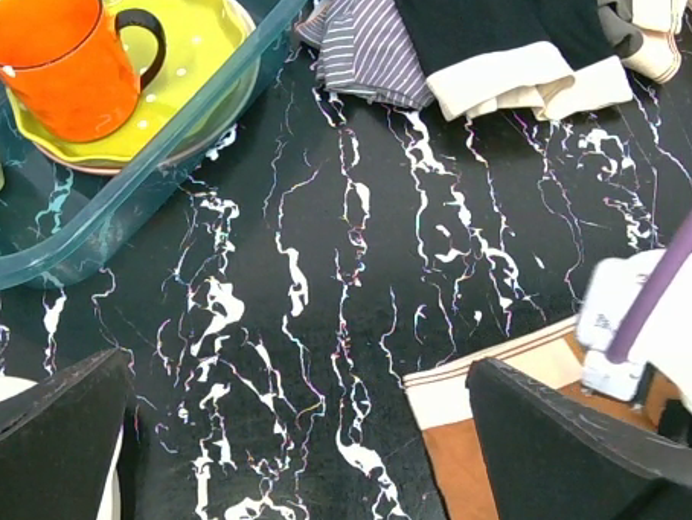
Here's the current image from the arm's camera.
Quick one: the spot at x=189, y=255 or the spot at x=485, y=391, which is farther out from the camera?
the spot at x=189, y=255
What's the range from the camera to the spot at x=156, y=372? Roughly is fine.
393 millimetres
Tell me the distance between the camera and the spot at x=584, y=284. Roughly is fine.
411 millimetres
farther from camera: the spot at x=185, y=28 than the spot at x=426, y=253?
yes
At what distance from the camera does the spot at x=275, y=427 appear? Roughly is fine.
374 millimetres
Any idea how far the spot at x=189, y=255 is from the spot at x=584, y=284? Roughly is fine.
277 millimetres
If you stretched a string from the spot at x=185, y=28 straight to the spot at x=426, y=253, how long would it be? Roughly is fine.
281 millimetres
